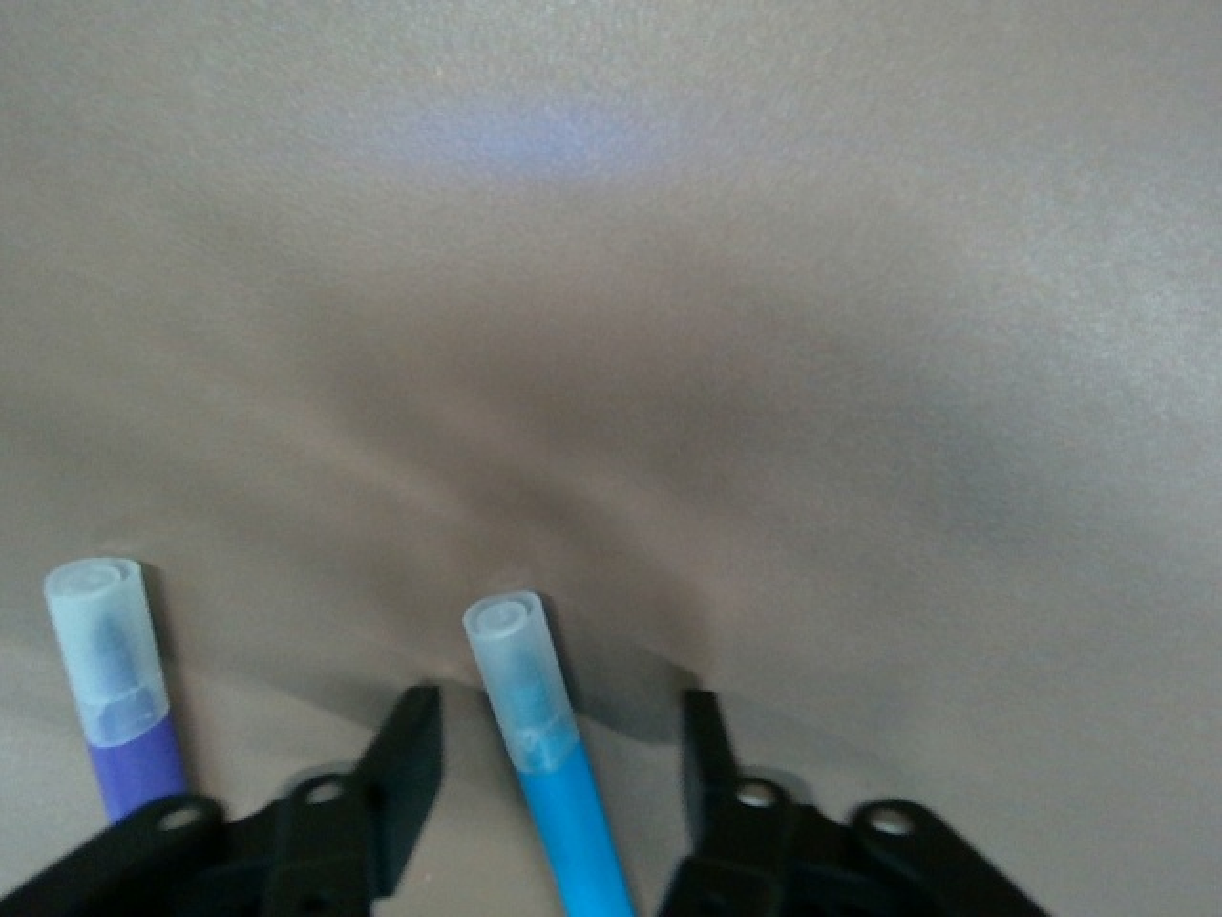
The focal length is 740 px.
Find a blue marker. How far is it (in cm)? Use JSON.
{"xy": [506, 625], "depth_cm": 14.4}
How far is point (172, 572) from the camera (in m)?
0.146
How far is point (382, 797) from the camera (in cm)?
12.1
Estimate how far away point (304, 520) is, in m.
0.141
